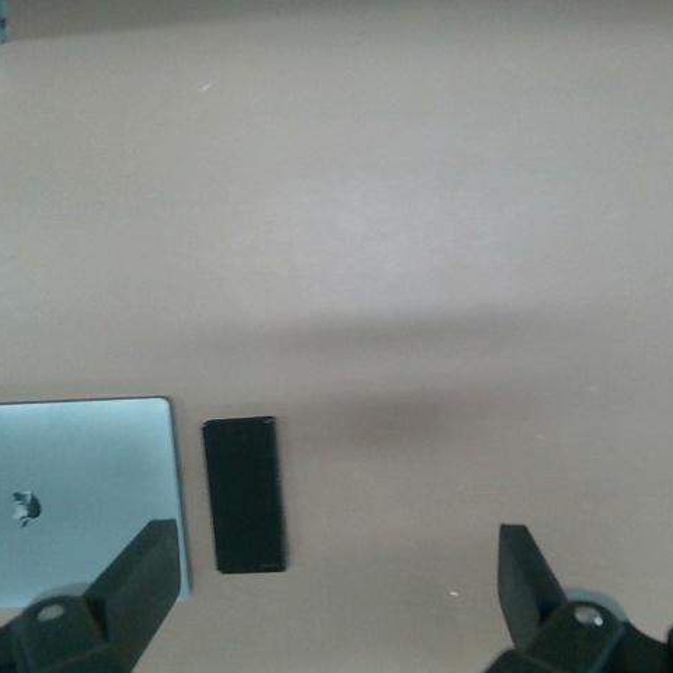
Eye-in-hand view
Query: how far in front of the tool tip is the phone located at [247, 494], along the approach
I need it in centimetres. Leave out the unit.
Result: 35.9
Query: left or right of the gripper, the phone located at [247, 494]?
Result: left
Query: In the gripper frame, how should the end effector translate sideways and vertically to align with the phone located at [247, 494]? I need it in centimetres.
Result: left: 11.7, down: 13.6
